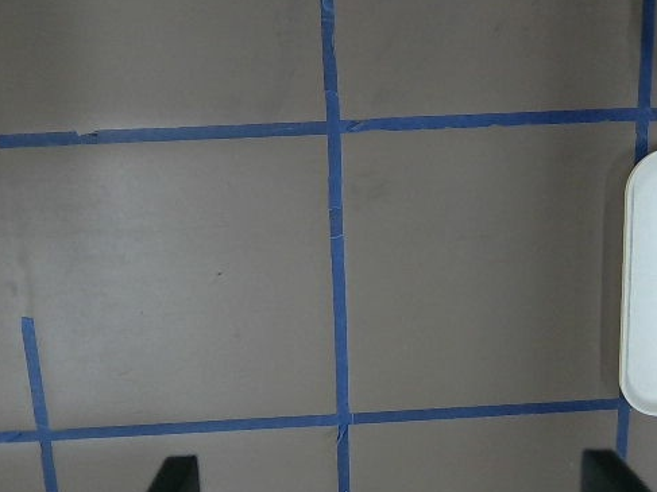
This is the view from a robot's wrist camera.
measured depth of pixel (37, 356): 50.5 cm
distance camera to pixel (544, 165): 47.9 cm
pixel (37, 356)–pixel (533, 367) distance: 40.1 cm
